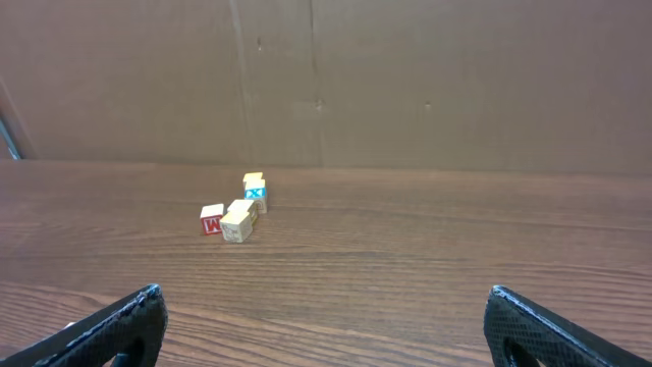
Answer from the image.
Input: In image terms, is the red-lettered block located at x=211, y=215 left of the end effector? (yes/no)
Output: Yes.
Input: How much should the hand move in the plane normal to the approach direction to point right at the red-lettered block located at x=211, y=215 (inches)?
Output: Left 6.1 in, down 6.3 in.
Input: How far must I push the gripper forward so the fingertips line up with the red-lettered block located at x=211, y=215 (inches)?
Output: Approximately 12.6 in.
